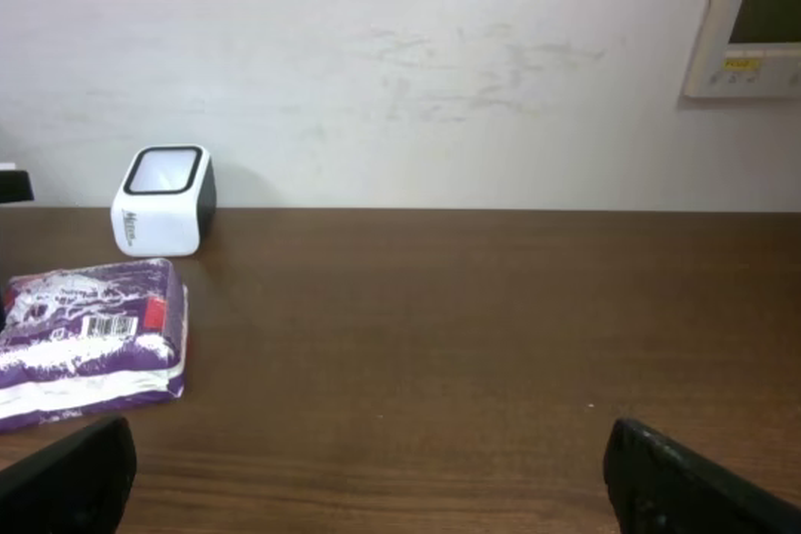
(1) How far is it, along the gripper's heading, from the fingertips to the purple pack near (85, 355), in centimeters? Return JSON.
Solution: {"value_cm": 17.6}
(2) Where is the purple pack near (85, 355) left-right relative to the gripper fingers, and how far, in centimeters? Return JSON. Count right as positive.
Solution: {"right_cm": -17.7}
